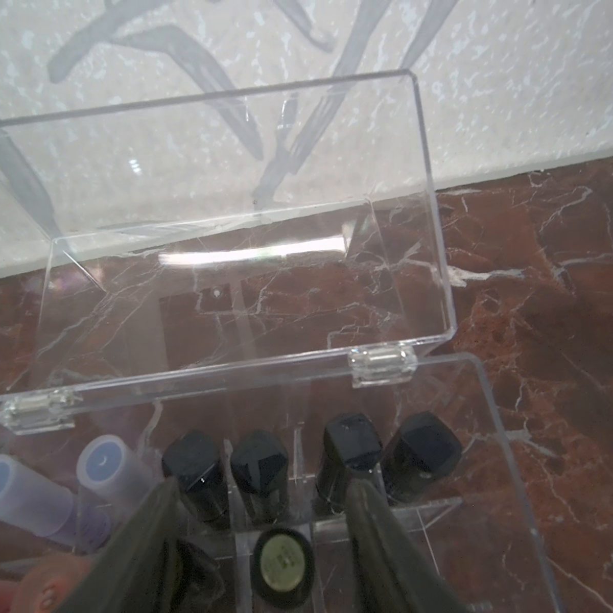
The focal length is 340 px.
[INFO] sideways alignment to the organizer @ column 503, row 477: right by 12.7 centimeters
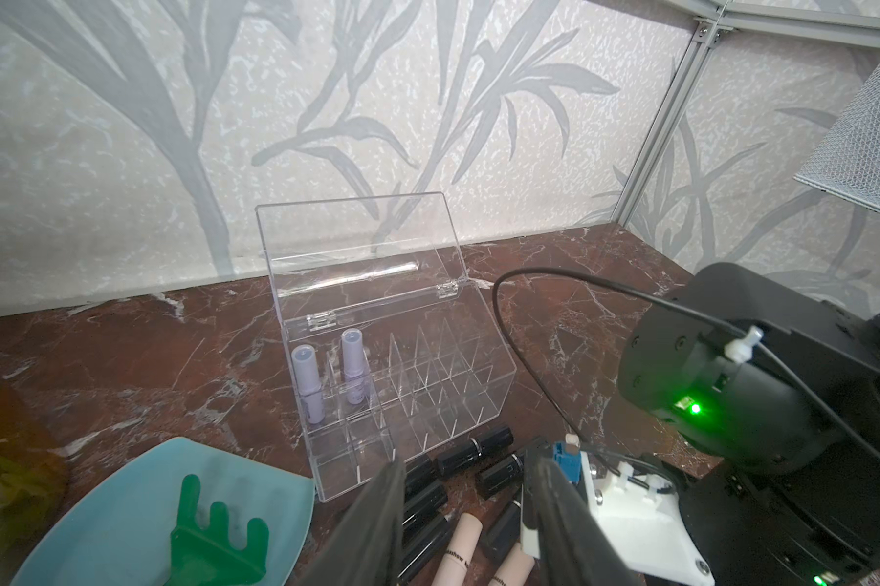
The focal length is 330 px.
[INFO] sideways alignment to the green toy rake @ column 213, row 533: left by 17.2 centimeters
